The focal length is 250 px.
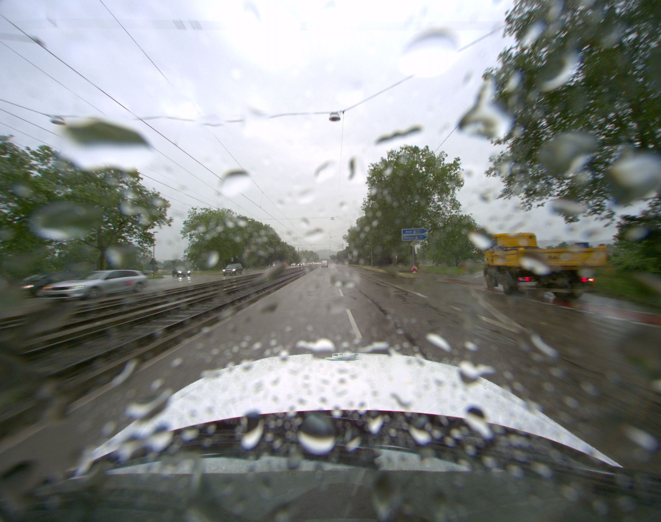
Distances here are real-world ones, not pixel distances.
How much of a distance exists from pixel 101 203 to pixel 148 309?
20.8 metres

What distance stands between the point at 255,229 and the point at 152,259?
41432mm

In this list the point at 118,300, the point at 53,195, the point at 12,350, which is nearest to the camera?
the point at 12,350

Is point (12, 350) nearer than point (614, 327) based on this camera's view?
Yes

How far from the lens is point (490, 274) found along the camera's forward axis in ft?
43.9

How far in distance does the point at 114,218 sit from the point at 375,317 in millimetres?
29850

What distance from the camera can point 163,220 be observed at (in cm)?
3108

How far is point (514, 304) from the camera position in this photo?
849 cm

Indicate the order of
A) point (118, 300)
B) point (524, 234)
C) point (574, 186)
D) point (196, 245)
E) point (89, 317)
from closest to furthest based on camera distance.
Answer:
point (89, 317) → point (118, 300) → point (524, 234) → point (574, 186) → point (196, 245)

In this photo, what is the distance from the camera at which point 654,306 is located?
28.1ft

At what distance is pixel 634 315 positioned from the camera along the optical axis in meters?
6.69

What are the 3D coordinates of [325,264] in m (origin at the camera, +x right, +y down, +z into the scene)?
(-2.53, 1.33, 64.91)

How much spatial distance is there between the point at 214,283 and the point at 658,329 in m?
22.4

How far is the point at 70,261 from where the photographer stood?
244ft

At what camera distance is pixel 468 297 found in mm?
10211

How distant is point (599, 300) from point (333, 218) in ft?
110

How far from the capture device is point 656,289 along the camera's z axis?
30.6 feet

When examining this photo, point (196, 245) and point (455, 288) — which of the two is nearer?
point (455, 288)

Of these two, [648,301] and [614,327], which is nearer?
[614,327]

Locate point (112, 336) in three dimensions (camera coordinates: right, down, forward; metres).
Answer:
(-5.47, 1.86, 6.08)

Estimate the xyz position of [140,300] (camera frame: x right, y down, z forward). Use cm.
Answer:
(-953, 195, 1210)

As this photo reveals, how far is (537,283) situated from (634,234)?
14549 millimetres

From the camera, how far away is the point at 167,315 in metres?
8.28
